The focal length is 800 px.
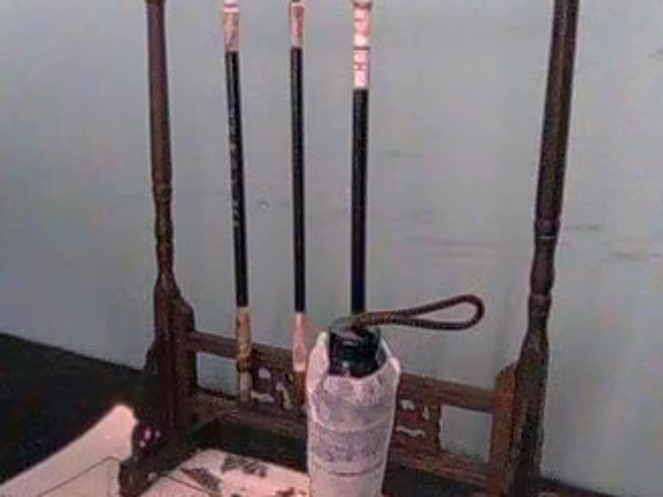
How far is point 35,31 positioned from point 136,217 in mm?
196

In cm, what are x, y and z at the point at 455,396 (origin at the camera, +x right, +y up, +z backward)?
(7.0, -8.5, -45.0)

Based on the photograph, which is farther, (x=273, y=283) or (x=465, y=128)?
(x=273, y=283)

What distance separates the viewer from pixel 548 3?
0.50 m

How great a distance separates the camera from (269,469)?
1.852 ft

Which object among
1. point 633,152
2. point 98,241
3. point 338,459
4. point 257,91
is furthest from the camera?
point 98,241

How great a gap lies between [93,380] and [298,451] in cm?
24.6

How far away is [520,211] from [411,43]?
0.441ft

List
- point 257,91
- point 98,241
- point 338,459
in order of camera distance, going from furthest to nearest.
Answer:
point 98,241, point 257,91, point 338,459

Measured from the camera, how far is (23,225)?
0.81 meters

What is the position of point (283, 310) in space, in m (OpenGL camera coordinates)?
(-0.040, -0.052, -0.660)

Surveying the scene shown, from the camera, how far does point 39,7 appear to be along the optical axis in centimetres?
72.6

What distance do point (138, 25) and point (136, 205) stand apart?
0.15 m

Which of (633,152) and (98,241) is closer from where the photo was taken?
(633,152)

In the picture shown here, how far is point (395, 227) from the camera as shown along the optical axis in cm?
58.7

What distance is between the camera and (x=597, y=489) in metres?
0.55

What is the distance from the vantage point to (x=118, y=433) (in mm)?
623

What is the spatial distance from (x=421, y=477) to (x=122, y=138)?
1.294 feet

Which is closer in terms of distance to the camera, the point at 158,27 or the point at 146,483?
the point at 158,27

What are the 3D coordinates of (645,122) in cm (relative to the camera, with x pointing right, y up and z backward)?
(18.6, 7.4, -48.4)

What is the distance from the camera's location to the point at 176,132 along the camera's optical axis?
0.68 metres

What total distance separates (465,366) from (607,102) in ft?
0.68

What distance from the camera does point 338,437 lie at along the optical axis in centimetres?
11.6
